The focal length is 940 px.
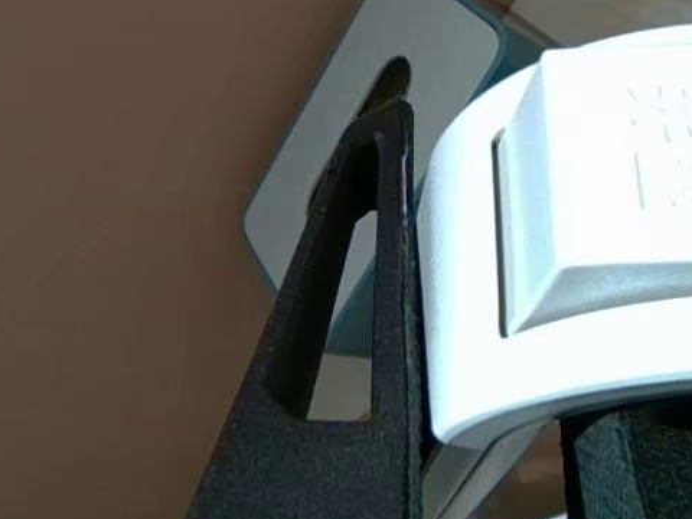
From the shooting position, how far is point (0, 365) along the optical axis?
1.654 ft

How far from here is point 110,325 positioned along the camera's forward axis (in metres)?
0.520

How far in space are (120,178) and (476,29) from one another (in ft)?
0.646

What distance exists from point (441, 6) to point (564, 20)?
10.1 cm

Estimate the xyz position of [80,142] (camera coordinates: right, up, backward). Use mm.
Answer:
(-127, 57, -456)

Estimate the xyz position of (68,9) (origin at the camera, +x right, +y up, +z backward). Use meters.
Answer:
(-0.124, 0.112, -0.419)

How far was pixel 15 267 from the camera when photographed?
478mm

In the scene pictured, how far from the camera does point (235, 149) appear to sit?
0.494 meters

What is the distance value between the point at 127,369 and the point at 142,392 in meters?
0.020

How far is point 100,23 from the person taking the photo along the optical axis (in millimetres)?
429

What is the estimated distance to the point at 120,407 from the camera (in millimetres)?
553

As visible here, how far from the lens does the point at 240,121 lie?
0.486 metres

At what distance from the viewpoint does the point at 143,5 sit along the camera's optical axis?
432 millimetres

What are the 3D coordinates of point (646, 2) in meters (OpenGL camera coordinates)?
(0.146, 0.125, -0.440)

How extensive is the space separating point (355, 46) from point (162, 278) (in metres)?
0.166

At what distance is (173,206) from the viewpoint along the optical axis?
498mm

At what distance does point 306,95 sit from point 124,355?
178 millimetres

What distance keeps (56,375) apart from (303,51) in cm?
22.0
